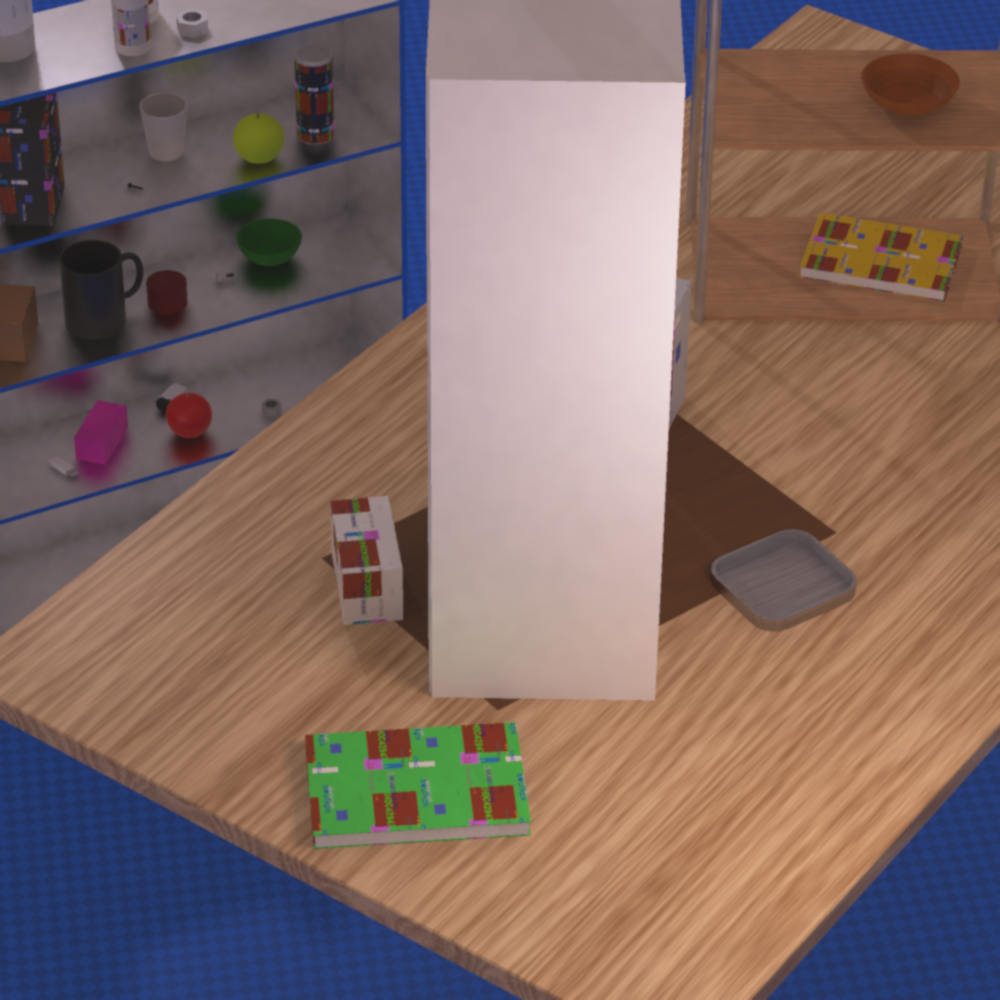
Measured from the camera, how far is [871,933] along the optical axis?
4.634m

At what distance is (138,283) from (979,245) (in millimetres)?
1259

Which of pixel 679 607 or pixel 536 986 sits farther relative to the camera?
pixel 679 607

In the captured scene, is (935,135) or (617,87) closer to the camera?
(617,87)

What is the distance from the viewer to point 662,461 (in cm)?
344.6

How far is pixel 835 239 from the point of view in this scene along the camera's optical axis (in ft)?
13.991

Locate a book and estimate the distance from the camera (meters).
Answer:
(881, 256), 4.237 meters

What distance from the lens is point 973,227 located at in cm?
431.5

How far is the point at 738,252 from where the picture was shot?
426.8 centimetres

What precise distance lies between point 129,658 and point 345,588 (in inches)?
9.40

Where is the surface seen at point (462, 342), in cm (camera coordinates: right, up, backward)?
(-3.6, 15.1, -335.8)

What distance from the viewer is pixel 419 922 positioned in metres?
3.394

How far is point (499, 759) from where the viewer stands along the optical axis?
3.546 meters

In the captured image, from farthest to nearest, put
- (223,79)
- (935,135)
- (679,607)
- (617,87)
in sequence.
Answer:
(223,79), (935,135), (679,607), (617,87)

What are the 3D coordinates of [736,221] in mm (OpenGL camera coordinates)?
(292, 343, -4320)

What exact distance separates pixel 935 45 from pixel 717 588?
9.211ft

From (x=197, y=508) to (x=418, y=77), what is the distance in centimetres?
251.4

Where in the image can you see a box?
(366, 560)

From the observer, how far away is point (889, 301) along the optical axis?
4.191 meters
